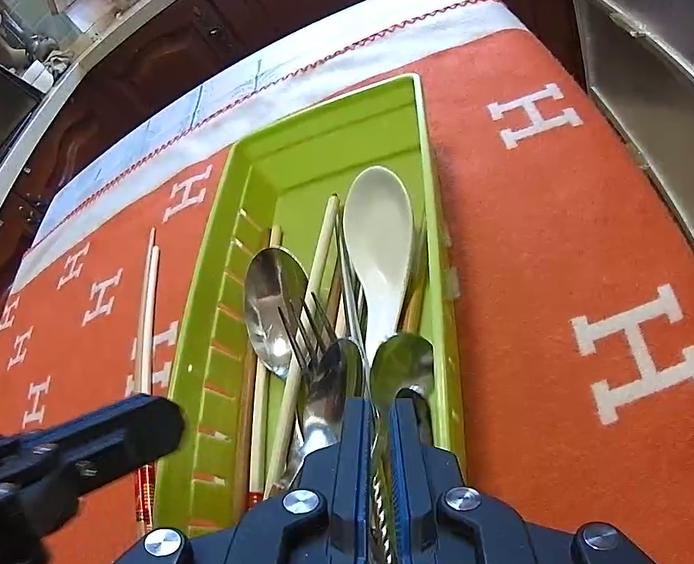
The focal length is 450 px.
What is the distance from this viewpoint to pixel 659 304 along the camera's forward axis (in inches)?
5.70

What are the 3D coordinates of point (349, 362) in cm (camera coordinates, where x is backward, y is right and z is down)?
(-16.8, 0.1, 3.1)

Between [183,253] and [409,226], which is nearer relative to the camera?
[409,226]

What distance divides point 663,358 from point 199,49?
1.03 metres

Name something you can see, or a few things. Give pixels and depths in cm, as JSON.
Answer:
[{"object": "small metal spoon", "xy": [401, 362], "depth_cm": 16.3}, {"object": "fork", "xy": [309, 326], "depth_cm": 19.3}]

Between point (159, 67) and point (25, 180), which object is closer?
point (25, 180)

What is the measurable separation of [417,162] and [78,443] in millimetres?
212

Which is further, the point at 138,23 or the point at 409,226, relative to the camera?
the point at 138,23

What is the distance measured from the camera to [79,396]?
0.29m

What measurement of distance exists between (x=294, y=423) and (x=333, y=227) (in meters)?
0.09

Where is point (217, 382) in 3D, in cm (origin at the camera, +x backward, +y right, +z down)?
(-19.6, -6.0, 4.6)

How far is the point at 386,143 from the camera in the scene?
0.814 ft

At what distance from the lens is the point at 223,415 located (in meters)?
0.19

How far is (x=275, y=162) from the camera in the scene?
0.869ft

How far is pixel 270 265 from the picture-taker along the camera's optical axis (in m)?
0.21

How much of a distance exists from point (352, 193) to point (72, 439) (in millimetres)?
159

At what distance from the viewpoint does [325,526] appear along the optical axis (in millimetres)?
73

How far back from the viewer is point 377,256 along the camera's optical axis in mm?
202
